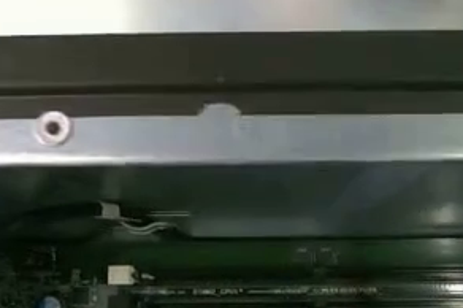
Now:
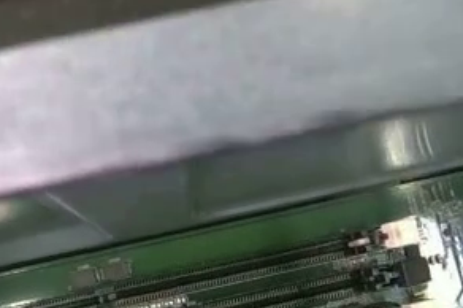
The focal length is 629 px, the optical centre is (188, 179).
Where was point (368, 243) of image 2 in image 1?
out of view
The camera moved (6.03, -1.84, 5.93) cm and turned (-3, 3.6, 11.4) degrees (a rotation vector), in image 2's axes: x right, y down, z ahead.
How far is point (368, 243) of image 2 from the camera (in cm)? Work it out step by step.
Match in image 1: out of view, so can't triangulate
Depth by eye: about 17.0 cm
